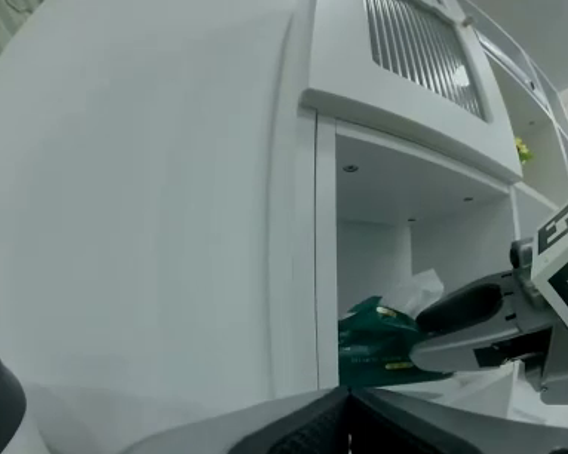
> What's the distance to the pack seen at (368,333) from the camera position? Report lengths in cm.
18.3 cm
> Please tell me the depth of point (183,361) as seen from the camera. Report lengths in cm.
25.0 cm
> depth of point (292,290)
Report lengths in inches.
5.5 in
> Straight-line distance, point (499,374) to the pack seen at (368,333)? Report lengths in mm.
188 mm
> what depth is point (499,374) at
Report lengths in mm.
145 mm
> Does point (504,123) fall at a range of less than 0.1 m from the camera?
no
